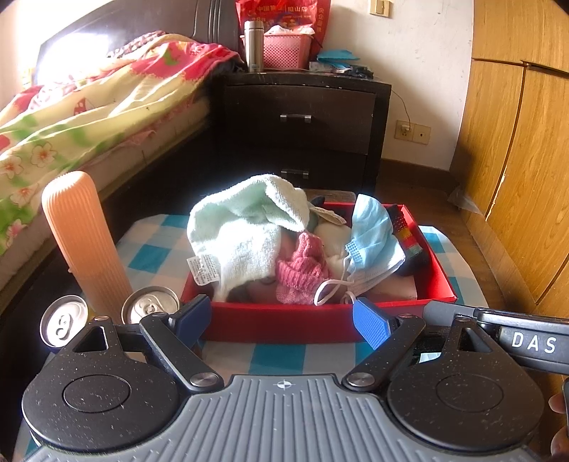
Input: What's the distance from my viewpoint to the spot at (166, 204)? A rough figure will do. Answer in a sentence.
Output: Measured from the camera, the spot at (166, 204) is 61 cm away.
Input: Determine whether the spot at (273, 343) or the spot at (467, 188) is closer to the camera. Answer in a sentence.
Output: Of the spot at (467, 188) and the spot at (273, 343), the one nearer the lens is the spot at (273, 343).
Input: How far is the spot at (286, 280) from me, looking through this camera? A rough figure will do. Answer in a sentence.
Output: In camera coordinates, the spot at (286, 280) has a depth of 23 cm.
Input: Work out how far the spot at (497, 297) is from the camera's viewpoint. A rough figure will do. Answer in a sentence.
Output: The spot at (497, 297) lies at roughly 63 cm from the camera.
